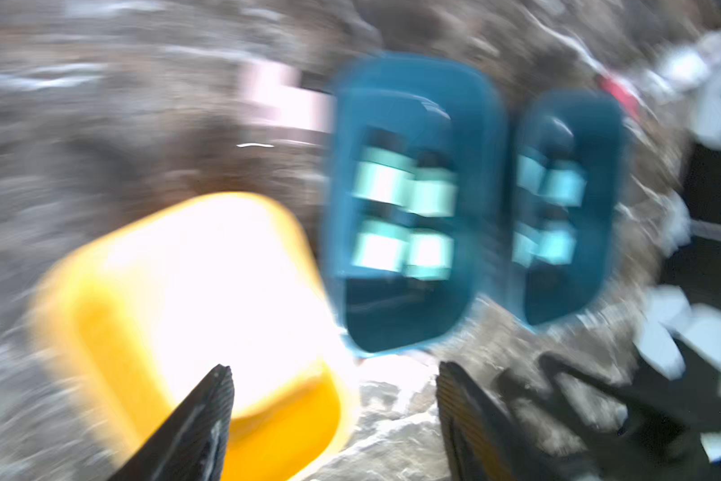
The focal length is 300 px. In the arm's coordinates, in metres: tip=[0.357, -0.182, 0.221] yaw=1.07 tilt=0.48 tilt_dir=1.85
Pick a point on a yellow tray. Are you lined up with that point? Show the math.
Yellow tray: pixel (195, 290)
Where the gripper would land: (257, 234)
Offset right in the picture ≈ -0.056 m
Offset up in the picture ≈ -0.044 m
Picture right, in the arm's axes = (cos(yaw), sin(yaw)) = (cos(1.07), sin(1.07)) = (0.480, 0.877)
Picture up, in the arm's axes = (-sin(yaw), cos(yaw)) = (-0.877, 0.480)
Move = offset right × picture right + offset up × picture up = -0.056 × (0.480, 0.877) + (-0.044) × (-0.877, 0.480) = (0.012, -0.070) m
Goal = tip + move = (0.357, -0.182) + (0.012, -0.070) = (0.369, -0.252) m
Length of the move = √(0.012² + (-0.070)²) = 0.071 m
Lined up (within 0.02 m)? 0.071 ≥ 0.02, so no
